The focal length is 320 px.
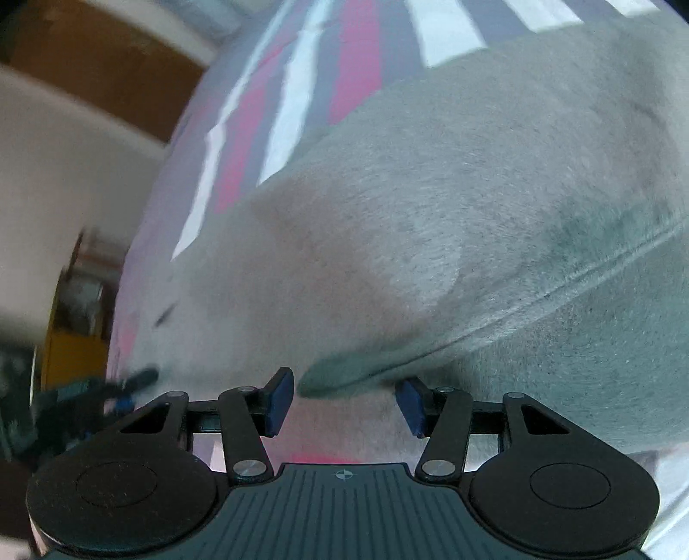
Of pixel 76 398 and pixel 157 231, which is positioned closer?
pixel 76 398

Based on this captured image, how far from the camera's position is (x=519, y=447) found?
0.190ft

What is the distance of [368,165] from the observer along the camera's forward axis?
0.176 metres

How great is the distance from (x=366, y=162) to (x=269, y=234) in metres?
0.084

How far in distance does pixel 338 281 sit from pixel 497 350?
88 mm

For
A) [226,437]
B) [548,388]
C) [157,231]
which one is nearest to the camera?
[226,437]

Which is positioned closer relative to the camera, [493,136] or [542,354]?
[542,354]

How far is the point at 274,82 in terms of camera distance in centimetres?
38.7

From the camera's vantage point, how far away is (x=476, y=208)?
131 mm

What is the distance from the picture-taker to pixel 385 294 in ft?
0.485

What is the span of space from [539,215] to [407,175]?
0.240 feet

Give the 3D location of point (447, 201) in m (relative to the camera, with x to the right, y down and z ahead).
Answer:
(0.051, -0.045, 0.141)

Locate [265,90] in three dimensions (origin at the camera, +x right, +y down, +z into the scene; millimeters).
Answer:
(-110, -306, 396)

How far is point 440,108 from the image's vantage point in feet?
0.516

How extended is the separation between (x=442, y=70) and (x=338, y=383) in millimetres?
218

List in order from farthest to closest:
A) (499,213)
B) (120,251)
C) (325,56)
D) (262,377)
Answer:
(120,251)
(325,56)
(262,377)
(499,213)

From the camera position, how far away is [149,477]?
0.156 ft

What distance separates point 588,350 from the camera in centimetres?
8.9

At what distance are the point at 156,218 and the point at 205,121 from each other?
22.4cm

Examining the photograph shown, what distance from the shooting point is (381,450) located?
0.130 m

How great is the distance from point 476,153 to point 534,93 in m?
0.055

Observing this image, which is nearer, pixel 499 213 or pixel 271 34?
pixel 499 213

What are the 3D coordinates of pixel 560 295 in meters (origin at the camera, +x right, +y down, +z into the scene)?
(0.082, -0.001, 0.099)
